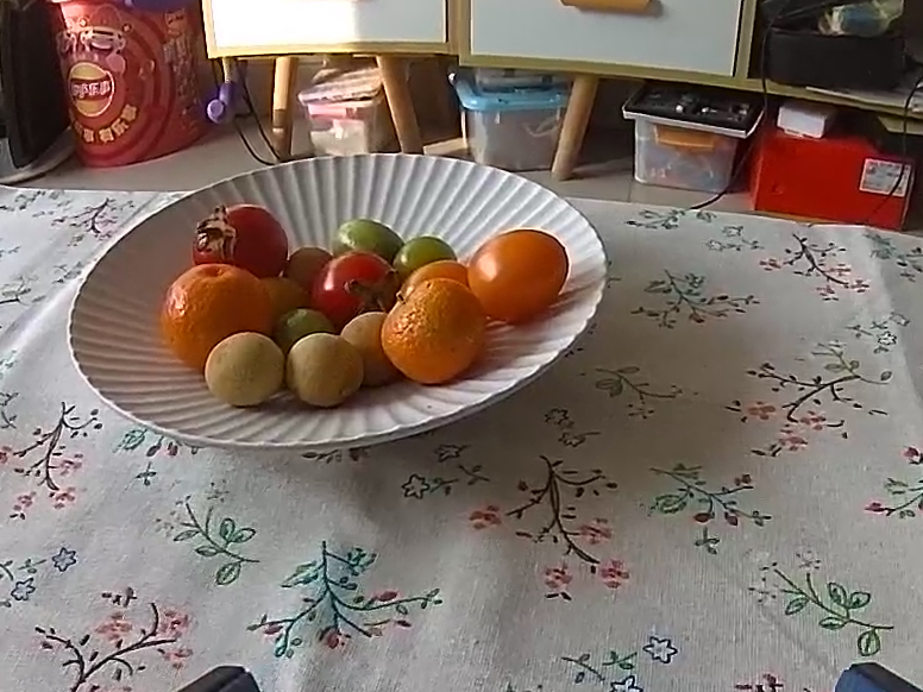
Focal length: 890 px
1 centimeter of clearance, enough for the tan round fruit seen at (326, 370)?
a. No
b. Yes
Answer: a. No
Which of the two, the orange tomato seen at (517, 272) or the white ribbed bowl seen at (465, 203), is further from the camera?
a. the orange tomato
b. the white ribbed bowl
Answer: b. the white ribbed bowl
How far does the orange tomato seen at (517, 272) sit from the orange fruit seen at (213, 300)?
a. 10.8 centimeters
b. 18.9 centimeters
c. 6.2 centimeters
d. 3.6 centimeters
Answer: a. 10.8 centimeters
